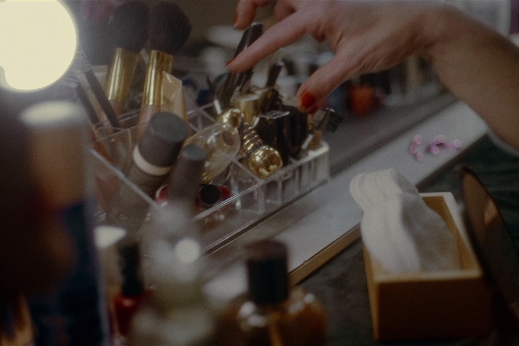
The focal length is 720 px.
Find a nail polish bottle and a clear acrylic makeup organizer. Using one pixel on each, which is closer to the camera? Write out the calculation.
Nail polish bottle: at (129, 288), depth ≈ 48.9 cm
Clear acrylic makeup organizer: at (236, 180), depth ≈ 67.0 cm
Compare the depths: 48.9 < 67.0
Closer to the camera: nail polish bottle
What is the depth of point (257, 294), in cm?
45.1
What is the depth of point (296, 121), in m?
0.70
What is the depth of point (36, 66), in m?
0.49
